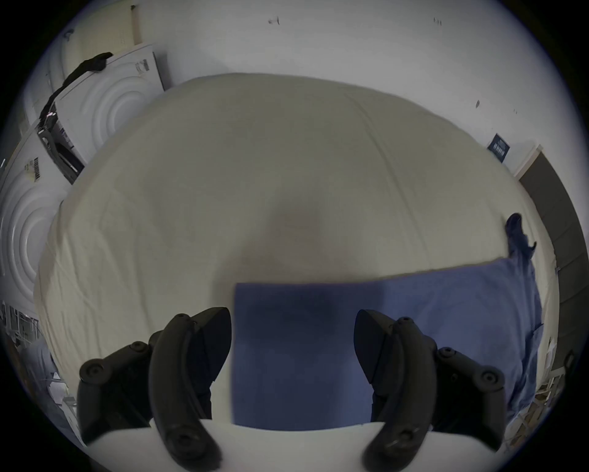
In camera coordinates, the spot at pixel <189, 156> has a depth of 20.7 cm.
In this image, the depth of the spot at pixel <154, 261> is roughly 13.7 cm.
Given the spot at pixel <364, 336> and the spot at pixel <171, 243>, the farther one from the lens is the spot at pixel <171, 243>.
In this image, the depth of the spot at pixel <383, 343> is roughly 6.5 cm.
Looking through the camera, the spot at pixel <232, 105> is about 29.4 cm away.
